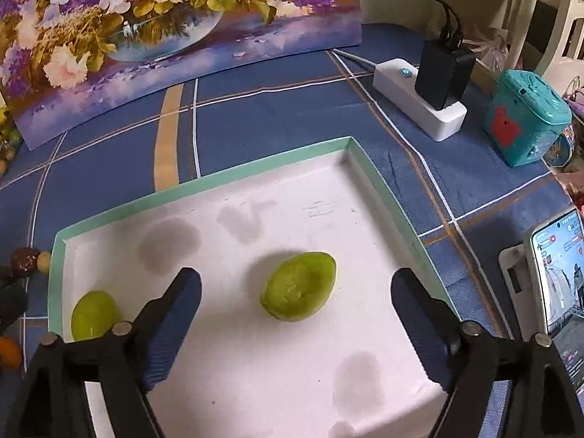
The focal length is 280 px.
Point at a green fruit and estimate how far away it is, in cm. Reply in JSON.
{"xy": [301, 283], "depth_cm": 16.0}
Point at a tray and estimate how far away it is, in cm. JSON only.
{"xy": [332, 393], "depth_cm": 14.6}
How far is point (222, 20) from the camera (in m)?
0.307
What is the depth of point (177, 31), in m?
0.299
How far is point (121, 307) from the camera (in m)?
0.182
